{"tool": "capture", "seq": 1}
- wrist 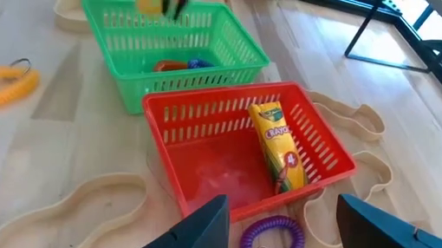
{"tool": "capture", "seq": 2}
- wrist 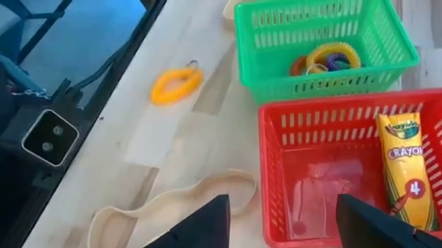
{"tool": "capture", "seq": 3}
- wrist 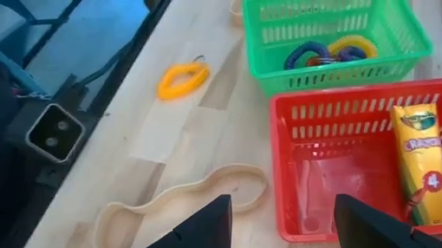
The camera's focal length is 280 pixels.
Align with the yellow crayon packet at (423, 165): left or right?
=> right
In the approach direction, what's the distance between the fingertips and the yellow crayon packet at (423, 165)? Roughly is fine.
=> 92 mm
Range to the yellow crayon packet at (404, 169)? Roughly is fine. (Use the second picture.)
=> 212 mm
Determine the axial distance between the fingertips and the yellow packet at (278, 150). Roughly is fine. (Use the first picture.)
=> 145 mm
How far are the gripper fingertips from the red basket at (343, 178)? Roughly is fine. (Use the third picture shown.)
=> 143 mm
